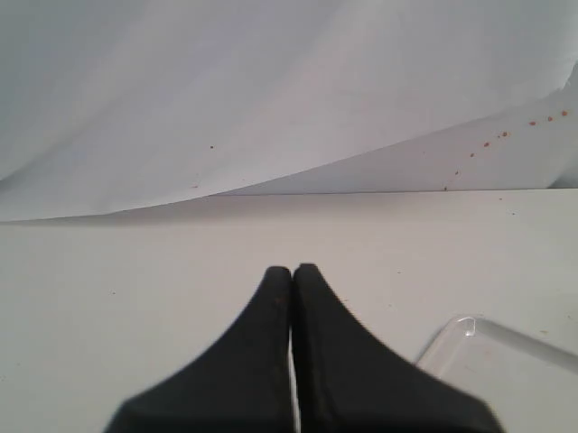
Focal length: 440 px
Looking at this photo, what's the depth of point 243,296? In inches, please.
Looks like 18.5 inches.
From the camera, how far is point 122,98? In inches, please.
That's 22.8 inches.
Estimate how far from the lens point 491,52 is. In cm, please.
About 54.4 centimetres.
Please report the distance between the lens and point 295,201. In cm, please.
Depth: 68.4 centimetres.
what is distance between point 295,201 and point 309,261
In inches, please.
It's about 6.7 inches.
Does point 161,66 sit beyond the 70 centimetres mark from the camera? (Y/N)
N
